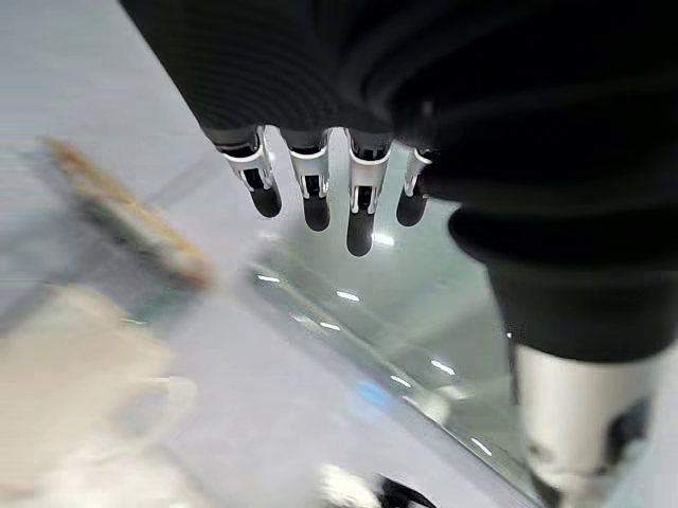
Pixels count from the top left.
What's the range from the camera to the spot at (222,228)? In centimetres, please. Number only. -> 61.3
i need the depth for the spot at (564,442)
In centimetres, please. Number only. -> 12.3
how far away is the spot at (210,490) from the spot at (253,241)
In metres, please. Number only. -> 0.391
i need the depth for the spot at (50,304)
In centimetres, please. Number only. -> 49.0
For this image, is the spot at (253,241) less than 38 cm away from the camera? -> no
